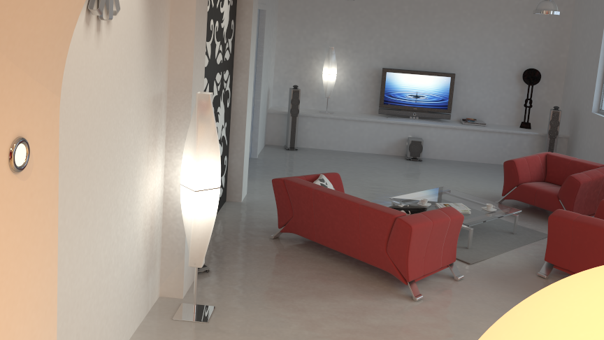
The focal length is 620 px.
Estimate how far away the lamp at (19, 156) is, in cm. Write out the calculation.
Opposite edges: (21, 136), (17, 172)
Real size ≈ 10.4 cm
Size in pixels = sqrt((21 - 17)^2 + (172 - 136)^2) = 36 px
Depth = focal length * real size / size in pixels = 620 * 10.4 / 36 = 179.1 cm
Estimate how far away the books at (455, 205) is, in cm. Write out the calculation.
Opposite edges: (435, 203), (471, 211)
Real size ≈ 43.0 cm
Size in pixels = sqrt((471 - 435)^2 + (211 - 203)^2) = 37 px
Depth = focal length * real size / size in pixels = 620 * 43.0 / 37 = 720.5 cm
